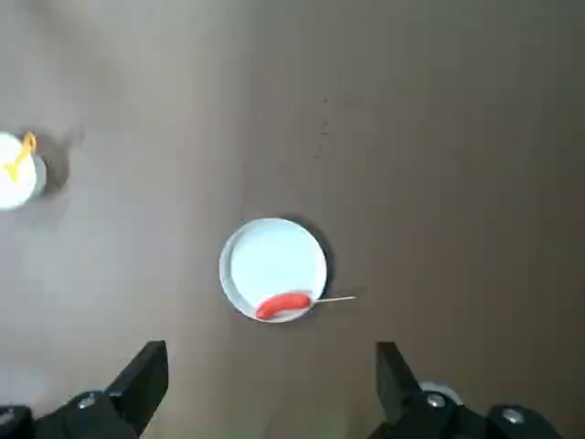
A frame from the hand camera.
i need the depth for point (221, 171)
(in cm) 61.8 cm
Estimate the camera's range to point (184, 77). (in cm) 60.4 cm
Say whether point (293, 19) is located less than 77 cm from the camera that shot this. yes
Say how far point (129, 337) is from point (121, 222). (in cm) 21.1 cm
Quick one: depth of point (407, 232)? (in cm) 62.5 cm
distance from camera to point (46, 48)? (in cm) 60.1 cm
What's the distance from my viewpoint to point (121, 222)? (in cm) 62.8 cm
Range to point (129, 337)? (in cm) 64.7 cm
